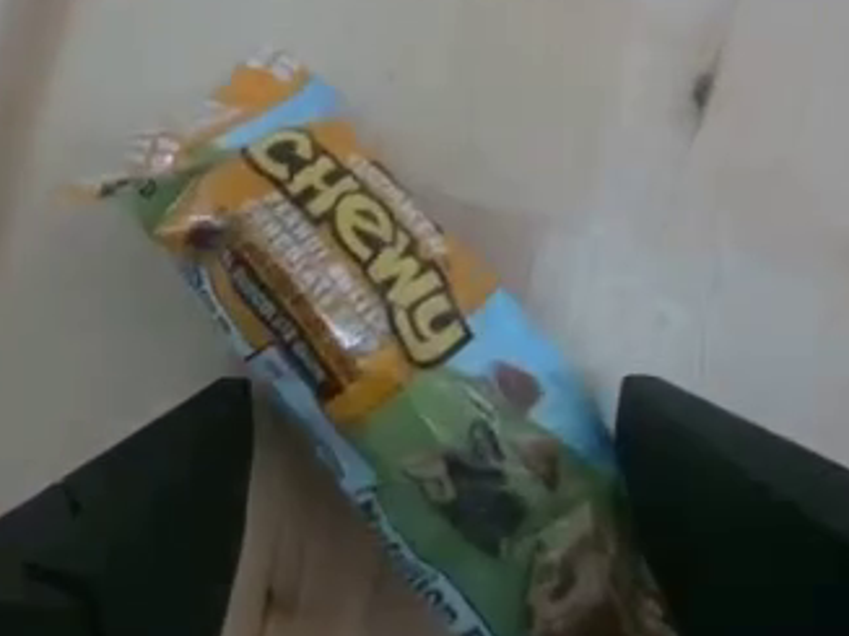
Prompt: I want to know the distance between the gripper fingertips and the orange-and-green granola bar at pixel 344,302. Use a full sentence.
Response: The orange-and-green granola bar sits 2.3 cm from the gripper's fingertips.

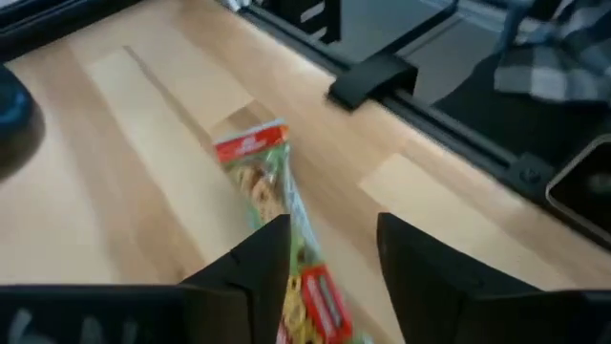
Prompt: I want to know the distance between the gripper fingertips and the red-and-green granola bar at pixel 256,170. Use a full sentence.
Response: The red-and-green granola bar at pixel 256,170 sits 7.1 cm from the gripper's fingertips.

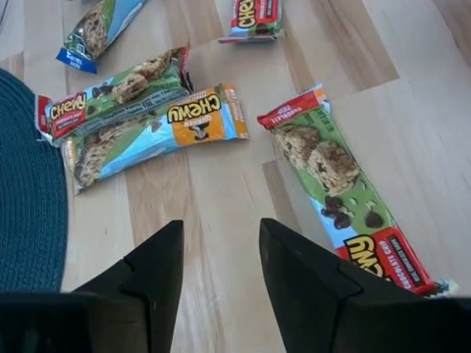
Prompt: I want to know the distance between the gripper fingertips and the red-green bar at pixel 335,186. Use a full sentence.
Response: The red-green bar at pixel 335,186 sits 7.9 cm from the gripper's fingertips.

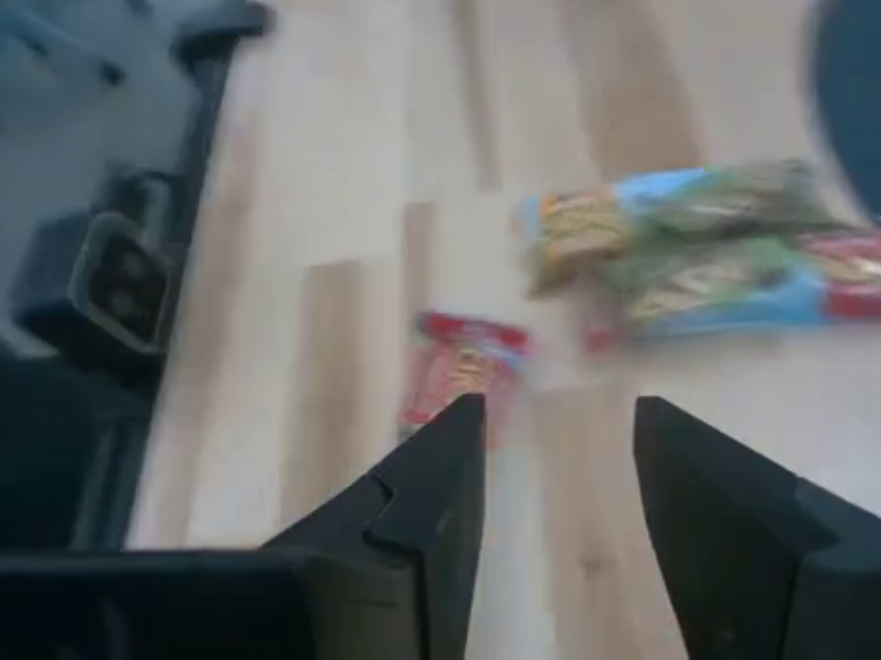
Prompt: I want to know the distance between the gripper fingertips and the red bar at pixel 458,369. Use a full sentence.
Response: The red bar at pixel 458,369 sits 11.5 cm from the gripper's fingertips.

